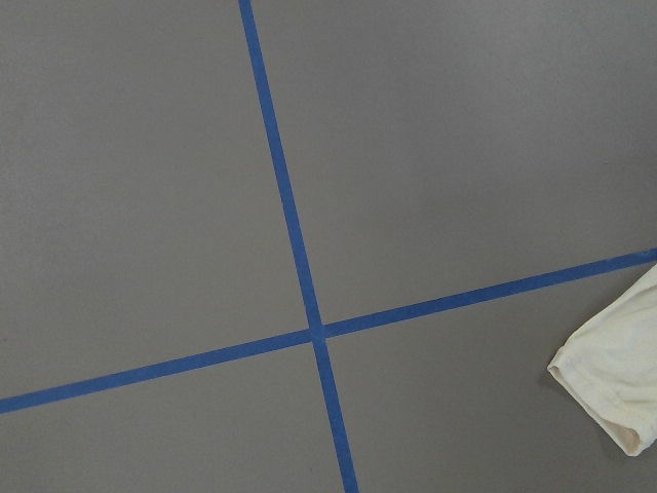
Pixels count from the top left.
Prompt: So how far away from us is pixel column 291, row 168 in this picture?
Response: 38.2 centimetres

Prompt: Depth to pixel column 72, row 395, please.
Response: 35.0 centimetres

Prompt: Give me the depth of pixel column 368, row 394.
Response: 35.5 centimetres

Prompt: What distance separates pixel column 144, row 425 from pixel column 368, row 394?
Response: 16.5 centimetres

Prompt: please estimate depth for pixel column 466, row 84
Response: 39.7 centimetres

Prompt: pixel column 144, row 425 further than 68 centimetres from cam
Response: No

